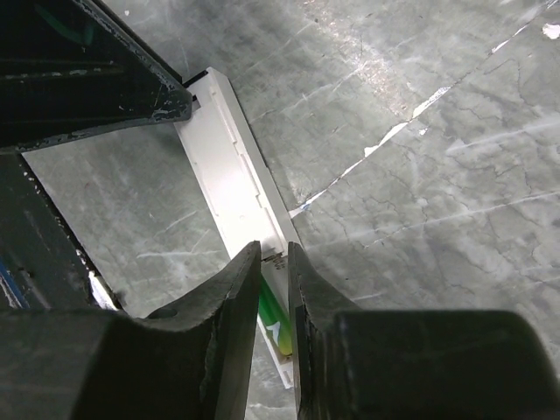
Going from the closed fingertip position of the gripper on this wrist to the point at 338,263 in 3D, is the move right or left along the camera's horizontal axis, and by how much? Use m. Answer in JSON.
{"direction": "right", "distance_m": 0.031}

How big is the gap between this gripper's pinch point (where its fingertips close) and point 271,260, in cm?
0.8

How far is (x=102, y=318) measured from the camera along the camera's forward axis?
34mm

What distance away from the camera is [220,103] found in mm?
157

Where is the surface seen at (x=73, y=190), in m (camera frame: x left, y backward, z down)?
(0.134, -0.215, -0.011)

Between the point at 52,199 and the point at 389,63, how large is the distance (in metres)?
0.217

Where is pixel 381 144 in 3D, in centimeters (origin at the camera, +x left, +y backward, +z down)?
(-4.4, -15.9, -2.9)

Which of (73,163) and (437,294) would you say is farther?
(73,163)

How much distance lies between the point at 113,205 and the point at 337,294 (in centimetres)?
16.8

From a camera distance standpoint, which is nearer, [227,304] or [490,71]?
[227,304]

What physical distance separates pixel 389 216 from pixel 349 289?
0.041 meters

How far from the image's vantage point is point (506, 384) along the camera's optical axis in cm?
3.0

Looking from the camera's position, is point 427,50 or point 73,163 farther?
point 73,163

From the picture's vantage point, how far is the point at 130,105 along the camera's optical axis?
0.138m

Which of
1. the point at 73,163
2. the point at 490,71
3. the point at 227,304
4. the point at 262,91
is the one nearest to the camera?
the point at 227,304

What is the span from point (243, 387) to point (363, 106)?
12.7 cm

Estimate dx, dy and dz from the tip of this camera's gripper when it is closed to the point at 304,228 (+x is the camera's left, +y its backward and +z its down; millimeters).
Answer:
(-14, -24, -8)

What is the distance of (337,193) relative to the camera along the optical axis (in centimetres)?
16.7

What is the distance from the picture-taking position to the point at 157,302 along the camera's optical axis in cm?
20.2

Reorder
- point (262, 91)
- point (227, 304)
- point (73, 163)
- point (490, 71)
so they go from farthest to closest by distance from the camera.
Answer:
point (73, 163), point (262, 91), point (490, 71), point (227, 304)

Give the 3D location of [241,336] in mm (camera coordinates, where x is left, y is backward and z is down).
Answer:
(12, -91, 34)

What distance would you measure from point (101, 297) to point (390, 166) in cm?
18.8

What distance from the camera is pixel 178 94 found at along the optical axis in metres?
0.148

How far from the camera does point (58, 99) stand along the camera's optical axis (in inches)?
4.73

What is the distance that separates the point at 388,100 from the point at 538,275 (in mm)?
99

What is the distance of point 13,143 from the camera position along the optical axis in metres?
0.113

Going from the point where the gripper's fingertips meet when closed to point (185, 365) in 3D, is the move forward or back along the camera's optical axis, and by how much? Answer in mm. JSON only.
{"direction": "back", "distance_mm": 97}
